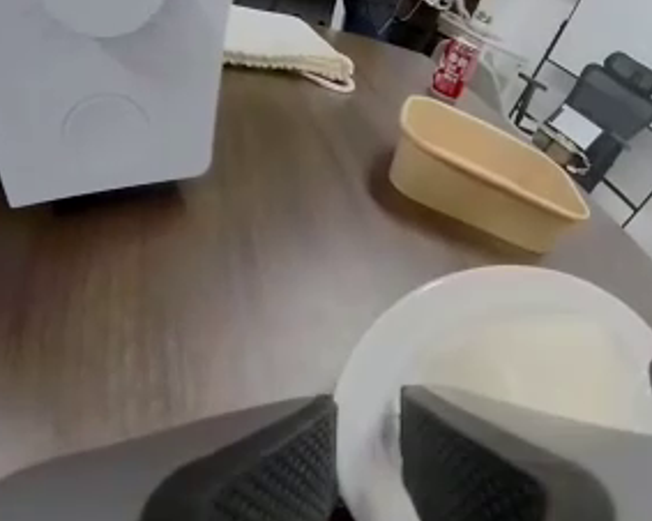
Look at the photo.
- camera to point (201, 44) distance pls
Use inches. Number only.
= 4.8
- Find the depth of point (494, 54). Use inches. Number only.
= 82.7
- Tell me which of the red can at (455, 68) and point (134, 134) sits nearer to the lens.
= point (134, 134)
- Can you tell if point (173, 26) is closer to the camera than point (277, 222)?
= Yes
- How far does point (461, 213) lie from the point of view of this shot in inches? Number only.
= 9.6
